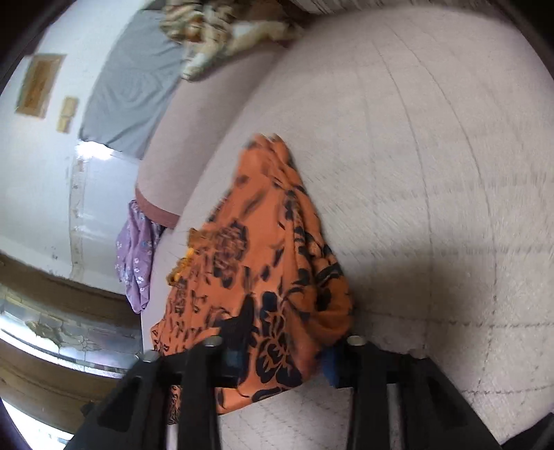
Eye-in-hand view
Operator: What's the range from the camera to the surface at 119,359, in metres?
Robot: 0.873 m
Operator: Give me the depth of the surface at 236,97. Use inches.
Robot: 18.1 in
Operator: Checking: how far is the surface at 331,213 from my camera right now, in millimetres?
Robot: 149 mm
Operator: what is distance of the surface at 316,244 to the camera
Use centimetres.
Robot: 13.2 cm
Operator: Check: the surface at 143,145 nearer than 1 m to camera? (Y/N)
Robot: Y
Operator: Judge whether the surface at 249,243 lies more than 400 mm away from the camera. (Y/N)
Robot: N
